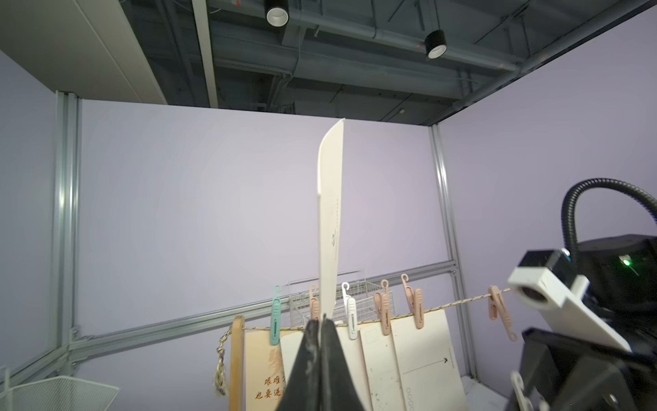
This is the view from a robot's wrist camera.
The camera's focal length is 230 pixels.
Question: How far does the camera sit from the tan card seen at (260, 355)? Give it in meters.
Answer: 0.324 m

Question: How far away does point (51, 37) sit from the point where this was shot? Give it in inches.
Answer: 61.7 in

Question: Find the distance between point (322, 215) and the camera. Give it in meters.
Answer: 0.090 m

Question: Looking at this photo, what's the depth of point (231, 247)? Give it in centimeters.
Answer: 64.0 cm

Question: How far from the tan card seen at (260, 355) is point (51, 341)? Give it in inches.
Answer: 18.9 in

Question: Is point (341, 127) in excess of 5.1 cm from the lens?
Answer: yep

